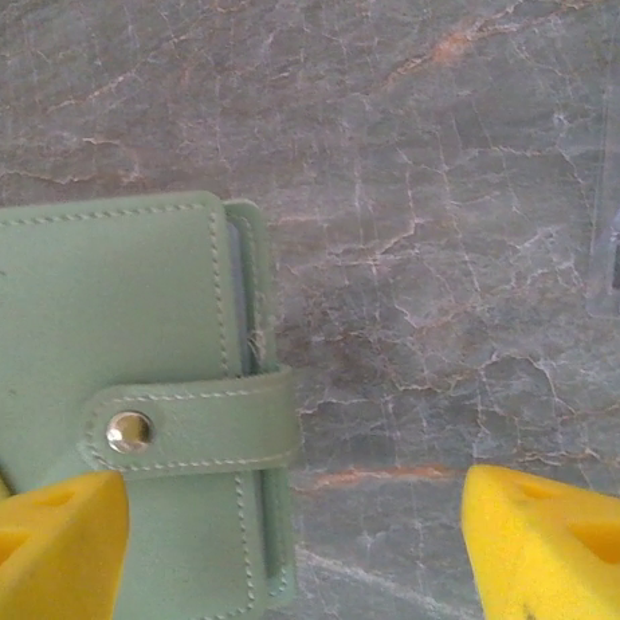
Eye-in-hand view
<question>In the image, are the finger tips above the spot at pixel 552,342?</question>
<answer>no</answer>
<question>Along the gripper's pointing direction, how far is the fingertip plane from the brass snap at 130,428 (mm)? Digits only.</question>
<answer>20</answer>
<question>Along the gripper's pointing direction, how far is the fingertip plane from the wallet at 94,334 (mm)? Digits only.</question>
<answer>30</answer>
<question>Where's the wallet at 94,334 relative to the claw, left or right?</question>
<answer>left</answer>
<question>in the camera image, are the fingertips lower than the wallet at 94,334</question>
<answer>yes</answer>
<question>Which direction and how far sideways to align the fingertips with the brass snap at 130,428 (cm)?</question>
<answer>left: 3.5</answer>
